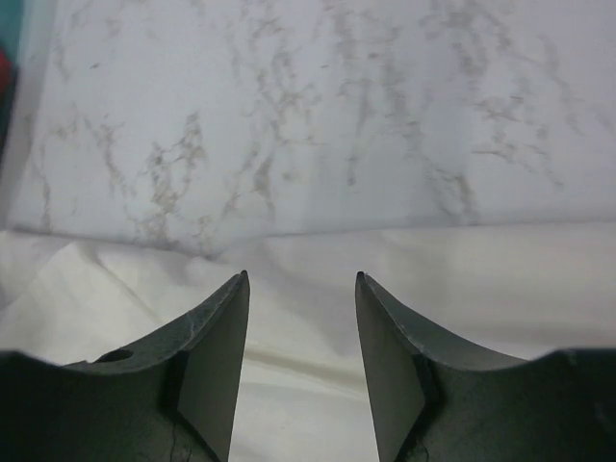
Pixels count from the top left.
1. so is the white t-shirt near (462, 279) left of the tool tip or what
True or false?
False
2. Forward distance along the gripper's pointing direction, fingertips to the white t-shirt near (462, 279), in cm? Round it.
Looking down the gripper's axis, the fingertips are behind the white t-shirt near (462, 279) by 5cm.
